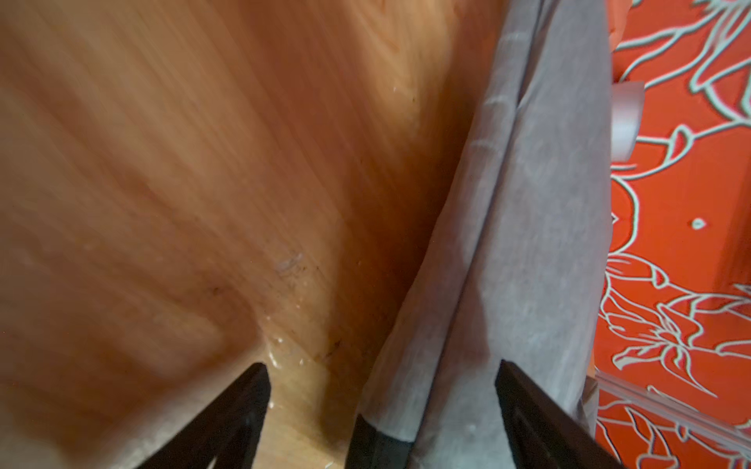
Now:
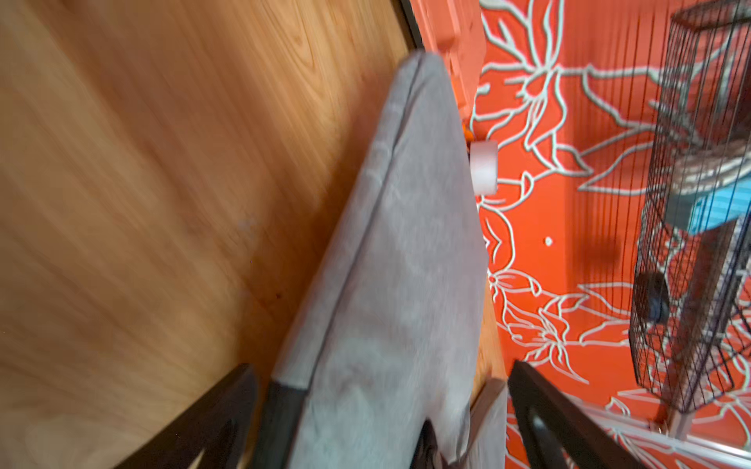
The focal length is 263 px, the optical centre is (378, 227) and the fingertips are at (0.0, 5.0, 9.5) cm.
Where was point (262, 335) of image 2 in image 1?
[320, 397]
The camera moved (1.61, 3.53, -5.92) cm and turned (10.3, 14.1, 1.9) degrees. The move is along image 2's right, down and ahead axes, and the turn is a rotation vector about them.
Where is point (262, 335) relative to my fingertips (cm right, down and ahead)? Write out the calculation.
Match in image 1: (320, 397)
Lens distortion: small
Corrected for the turn = (320, 397) rotated by (-10.3, -14.1, -1.9) degrees = (239, 500)
Disparity in y = 500 - 335 = 165 px
Pixels from centre = 500 - 227 = 273 px
Depth = (focal length · move down - pixels from centre · move ahead) / disparity = (263 · 3.53 - 273 · (-5.92)) / 165 = (928.39 - (-1616.16)) / 165 = 2544.55 / 165 = 15.4 cm
Right of the camera ≈ -6.9 cm
Down from the camera ≈ 6.0 cm
From the fingertips = (right, down, depth) - fingertips = (-6.9, 6.0, 15.4) - (0.0, 5.0, 9.5) = (-6.9, 1.0, 5.9) cm
Between the fingers? no
